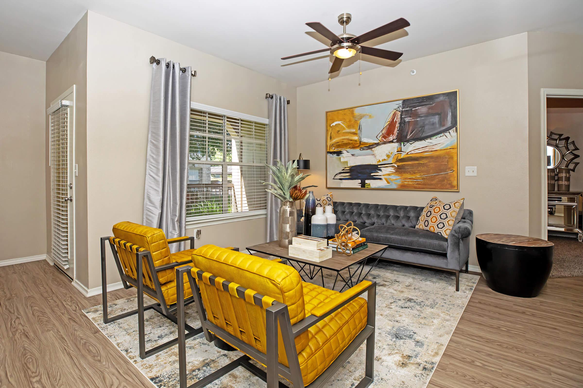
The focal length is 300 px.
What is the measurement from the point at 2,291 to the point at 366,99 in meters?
5.16

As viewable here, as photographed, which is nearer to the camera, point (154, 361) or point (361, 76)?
point (154, 361)

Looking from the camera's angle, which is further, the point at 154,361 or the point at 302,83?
the point at 302,83

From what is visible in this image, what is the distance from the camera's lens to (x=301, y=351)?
47.9 inches

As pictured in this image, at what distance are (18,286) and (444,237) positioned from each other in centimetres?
477

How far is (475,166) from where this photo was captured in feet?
12.6

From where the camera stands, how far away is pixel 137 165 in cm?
338

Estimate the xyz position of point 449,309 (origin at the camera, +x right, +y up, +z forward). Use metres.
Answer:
(1.43, -1.05, 2.69)

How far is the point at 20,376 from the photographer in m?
1.80

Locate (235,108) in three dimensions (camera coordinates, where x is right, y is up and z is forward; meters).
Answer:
(-0.84, 1.29, 4.47)

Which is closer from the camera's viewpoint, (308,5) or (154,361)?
(154,361)

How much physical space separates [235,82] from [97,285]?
3.19 m

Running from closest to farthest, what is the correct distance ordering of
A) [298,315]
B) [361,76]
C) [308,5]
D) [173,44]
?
1. [298,315]
2. [308,5]
3. [173,44]
4. [361,76]

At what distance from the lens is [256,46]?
3844 mm

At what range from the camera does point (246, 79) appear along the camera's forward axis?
4625mm

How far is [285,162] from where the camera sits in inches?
204

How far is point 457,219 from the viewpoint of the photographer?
141 inches

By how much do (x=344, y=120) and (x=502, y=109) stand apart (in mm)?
2175

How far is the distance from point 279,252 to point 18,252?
3984mm

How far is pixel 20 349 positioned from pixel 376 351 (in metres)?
2.48

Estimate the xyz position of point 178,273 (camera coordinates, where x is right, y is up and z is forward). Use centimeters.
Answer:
(-56, -39, 148)

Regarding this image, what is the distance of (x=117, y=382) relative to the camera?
5.68 feet

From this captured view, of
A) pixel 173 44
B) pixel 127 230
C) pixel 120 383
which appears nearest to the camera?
pixel 120 383
